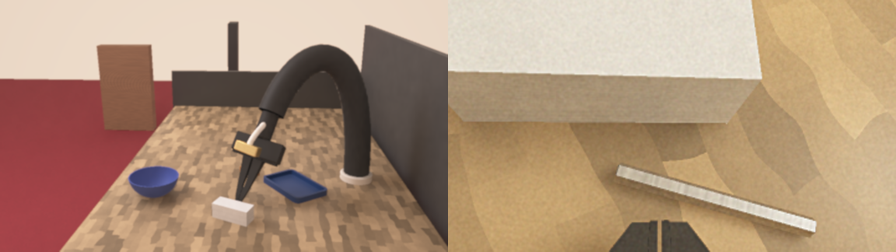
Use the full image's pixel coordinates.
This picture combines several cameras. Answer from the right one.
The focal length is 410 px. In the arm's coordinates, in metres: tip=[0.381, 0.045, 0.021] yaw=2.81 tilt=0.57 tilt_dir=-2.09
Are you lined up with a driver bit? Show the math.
Driver bit: pixel (715, 200)
Spot straight below the gripper: (654, 236)
Error right in the picture ≈ 0.019 m
Error up in the picture ≈ 0.012 m
Picture right, in the arm's axes = (cos(yaw), sin(yaw)) = (cos(2.81), sin(2.81)) = (-0.946, 0.326)
Picture up, in the arm's axes = (-sin(yaw), cos(yaw)) = (-0.326, -0.946)
Move = error right × picture right + error up × picture up = 0.019 × (-0.946, 0.326) + 0.012 × (-0.326, -0.946) = (-0.022, -0.005) m
Target = tip + move = (0.381, 0.045) + (-0.022, -0.005) = (0.359, 0.040) m
Length of the move = √((-0.022)² + (-0.005)²) = 0.023 m
Lined up (within 0.02 m)? 0.023 ≥ 0.02, so no
